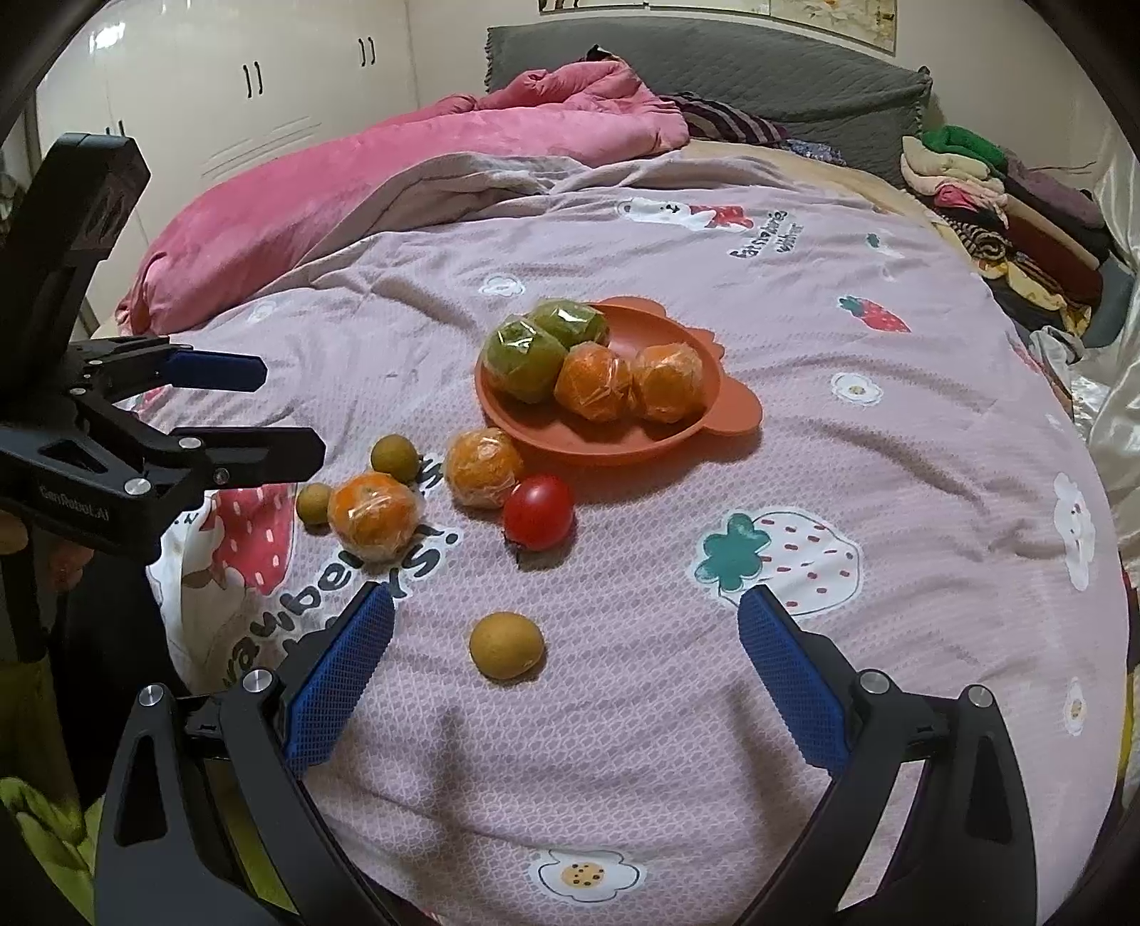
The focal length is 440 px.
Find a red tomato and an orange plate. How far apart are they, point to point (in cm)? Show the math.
Red tomato: at (540, 506), depth ≈ 17.8 cm
Orange plate: at (639, 323), depth ≈ 27.5 cm
Difference in the image plane ≈ 12.6 cm
Depth difference = 27.5 - 17.8 = 9.7 cm
Total distance = √(difference in the image plane² + depth difference²) = √(12.6² + 9.7²) = 15.9 cm
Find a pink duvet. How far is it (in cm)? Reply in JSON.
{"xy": [247, 229], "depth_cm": 34.2}
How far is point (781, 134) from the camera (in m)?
1.141
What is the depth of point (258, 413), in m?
0.248
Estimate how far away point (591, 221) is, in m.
0.420
